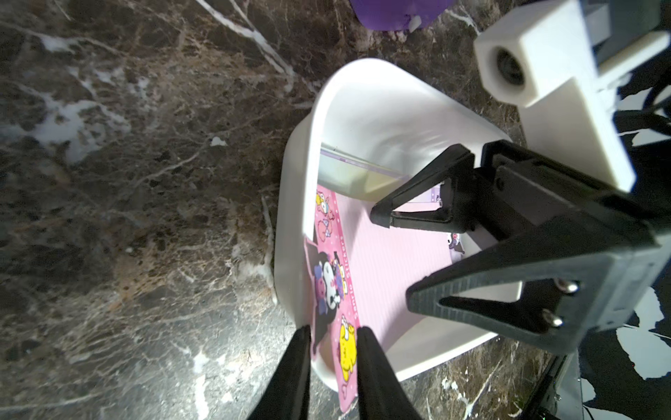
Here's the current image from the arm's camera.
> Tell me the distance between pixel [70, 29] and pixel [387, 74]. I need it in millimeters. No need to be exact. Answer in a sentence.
The distance separating pixel [70, 29] and pixel [387, 74] is roughly 155mm.
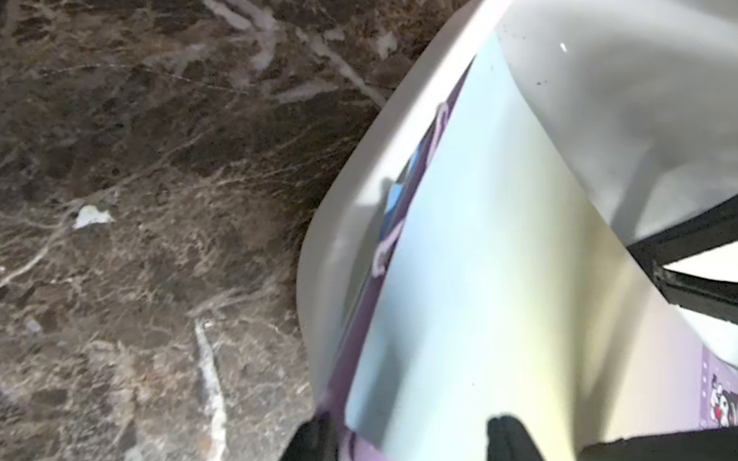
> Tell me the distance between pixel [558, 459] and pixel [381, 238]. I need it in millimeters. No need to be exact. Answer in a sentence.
The distance separating pixel [558, 459] and pixel [381, 238] is roughly 76mm.
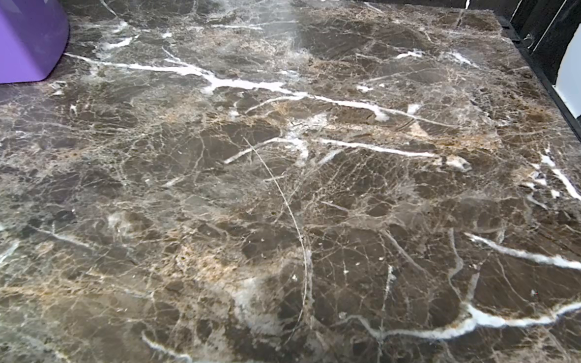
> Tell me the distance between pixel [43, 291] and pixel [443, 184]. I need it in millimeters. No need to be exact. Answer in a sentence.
The distance separating pixel [43, 291] and pixel [443, 184] is roughly 237mm.
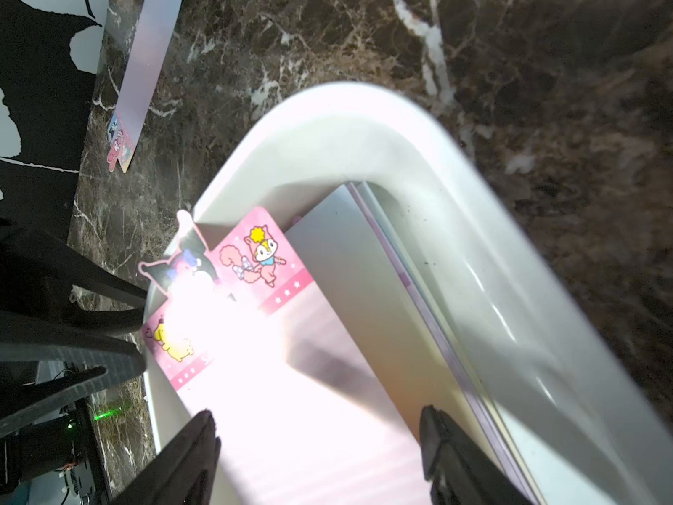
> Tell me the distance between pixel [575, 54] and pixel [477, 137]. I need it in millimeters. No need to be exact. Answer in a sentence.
The distance separating pixel [575, 54] and pixel [477, 137] is roughly 35mm.
